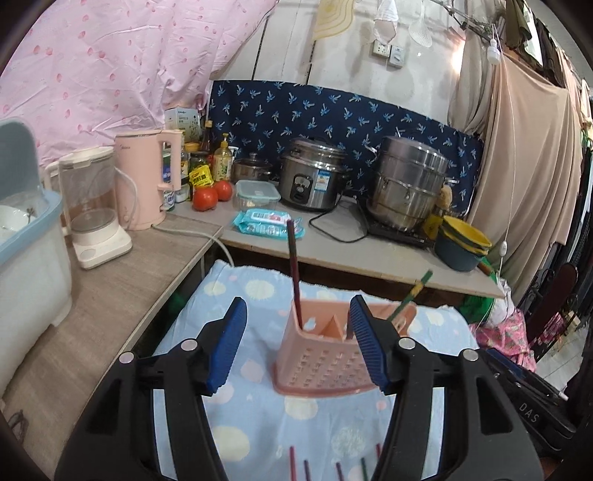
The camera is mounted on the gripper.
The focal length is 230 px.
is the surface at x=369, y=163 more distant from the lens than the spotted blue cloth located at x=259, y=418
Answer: yep
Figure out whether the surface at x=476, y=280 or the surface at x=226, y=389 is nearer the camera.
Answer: surface at x=226, y=389
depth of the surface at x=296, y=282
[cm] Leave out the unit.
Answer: 24.9
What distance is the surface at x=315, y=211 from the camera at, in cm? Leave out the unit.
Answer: 86.5
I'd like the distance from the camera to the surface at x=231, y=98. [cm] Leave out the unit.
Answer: 93.1
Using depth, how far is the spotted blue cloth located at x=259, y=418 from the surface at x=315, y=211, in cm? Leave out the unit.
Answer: 73.2
